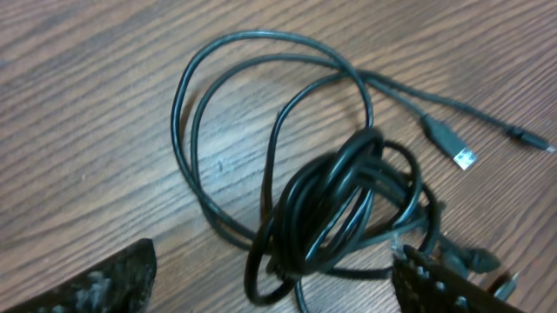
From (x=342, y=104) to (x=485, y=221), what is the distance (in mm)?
135

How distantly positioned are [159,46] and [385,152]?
17.4 cm

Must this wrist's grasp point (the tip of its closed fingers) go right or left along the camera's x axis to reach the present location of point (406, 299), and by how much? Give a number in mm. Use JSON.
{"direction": "right", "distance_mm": 41}

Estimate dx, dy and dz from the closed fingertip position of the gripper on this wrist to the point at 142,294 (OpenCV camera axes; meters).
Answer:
(-0.040, 0.007, -0.011)

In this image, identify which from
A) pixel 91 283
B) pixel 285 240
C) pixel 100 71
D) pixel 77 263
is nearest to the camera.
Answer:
pixel 91 283

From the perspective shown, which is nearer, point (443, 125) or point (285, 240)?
point (285, 240)

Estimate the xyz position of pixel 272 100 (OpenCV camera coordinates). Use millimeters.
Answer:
(-5, -39, 197)

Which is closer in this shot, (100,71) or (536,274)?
(100,71)

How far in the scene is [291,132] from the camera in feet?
0.64

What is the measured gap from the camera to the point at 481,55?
0.780 ft

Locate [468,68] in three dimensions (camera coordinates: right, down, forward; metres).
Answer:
(0.157, -0.074, 0.232)

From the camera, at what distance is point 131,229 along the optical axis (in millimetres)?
165

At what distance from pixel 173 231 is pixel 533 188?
0.27 m

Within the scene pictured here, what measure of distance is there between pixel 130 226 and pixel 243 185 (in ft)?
0.23

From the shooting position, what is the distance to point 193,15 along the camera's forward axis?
0.20 metres

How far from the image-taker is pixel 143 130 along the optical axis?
178 millimetres

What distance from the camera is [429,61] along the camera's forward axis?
22.7 centimetres

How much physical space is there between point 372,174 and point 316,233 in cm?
3.7

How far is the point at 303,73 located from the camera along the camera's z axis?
20.5 cm

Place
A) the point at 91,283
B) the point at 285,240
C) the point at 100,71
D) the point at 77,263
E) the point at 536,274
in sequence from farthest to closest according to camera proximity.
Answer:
the point at 536,274 > the point at 100,71 > the point at 77,263 > the point at 285,240 > the point at 91,283

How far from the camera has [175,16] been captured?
7.81 inches

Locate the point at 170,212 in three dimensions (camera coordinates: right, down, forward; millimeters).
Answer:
(-66, 34, 171)

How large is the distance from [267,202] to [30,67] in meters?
0.17

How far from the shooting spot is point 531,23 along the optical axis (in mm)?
255

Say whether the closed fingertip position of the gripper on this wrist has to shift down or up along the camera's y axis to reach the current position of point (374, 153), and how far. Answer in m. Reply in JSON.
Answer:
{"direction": "up", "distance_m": 0.035}

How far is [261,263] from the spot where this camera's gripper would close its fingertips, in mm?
86
